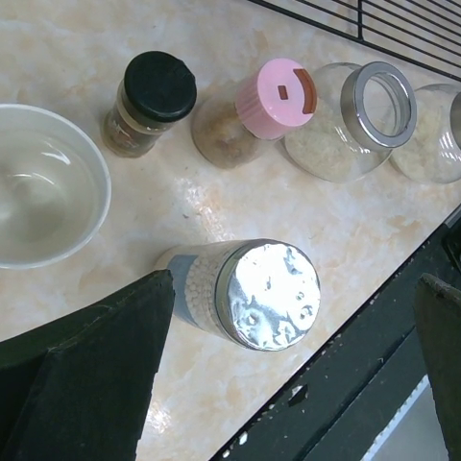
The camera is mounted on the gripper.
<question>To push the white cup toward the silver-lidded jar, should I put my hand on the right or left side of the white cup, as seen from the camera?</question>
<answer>left</answer>
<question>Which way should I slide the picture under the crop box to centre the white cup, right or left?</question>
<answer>right</answer>
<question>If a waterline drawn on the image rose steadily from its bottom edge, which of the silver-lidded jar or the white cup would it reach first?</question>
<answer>the silver-lidded jar</answer>
